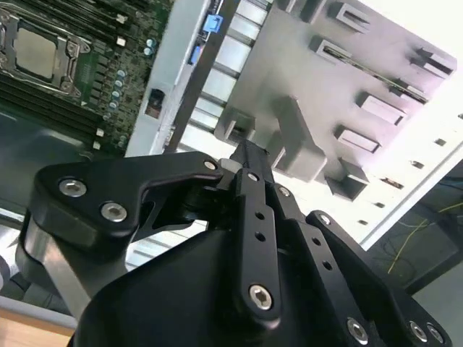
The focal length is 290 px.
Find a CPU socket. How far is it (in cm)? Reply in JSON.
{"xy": [40, 52], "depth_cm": 31.2}
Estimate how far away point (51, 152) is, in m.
0.345
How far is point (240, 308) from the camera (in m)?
0.061
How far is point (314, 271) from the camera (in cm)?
8.2
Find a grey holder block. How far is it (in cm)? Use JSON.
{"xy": [348, 188], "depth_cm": 39.0}
